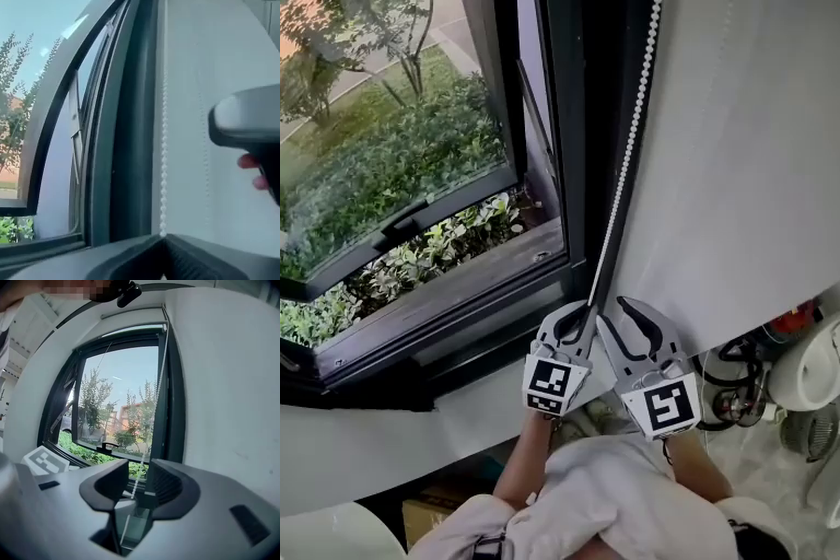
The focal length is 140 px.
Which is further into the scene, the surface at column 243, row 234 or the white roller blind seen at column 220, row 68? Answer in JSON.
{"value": "white roller blind seen at column 220, row 68"}

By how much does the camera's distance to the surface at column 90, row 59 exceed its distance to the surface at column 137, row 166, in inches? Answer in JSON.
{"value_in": 6.3}

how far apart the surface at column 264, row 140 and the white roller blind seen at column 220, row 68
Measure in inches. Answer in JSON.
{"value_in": 8.1}

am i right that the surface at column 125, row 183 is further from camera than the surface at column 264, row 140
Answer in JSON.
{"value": true}

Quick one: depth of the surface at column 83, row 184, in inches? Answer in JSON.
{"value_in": 6.6}

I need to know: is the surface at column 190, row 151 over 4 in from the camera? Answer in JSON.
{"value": true}

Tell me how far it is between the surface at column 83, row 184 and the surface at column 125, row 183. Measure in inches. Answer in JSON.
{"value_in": 2.2}

